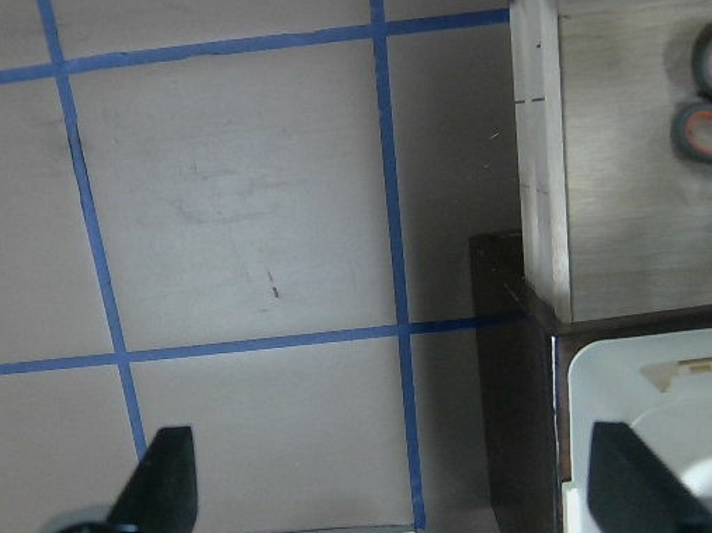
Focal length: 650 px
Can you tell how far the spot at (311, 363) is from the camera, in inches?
Looks like 21.2 in.

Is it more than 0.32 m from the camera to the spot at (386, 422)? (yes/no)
yes

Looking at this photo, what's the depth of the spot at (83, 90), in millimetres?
Roughly 486 mm from the viewpoint.

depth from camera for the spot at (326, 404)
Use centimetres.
Depth: 54.6 cm.

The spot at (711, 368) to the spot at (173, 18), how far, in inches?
approx 16.2 in

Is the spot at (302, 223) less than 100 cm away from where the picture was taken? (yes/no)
yes

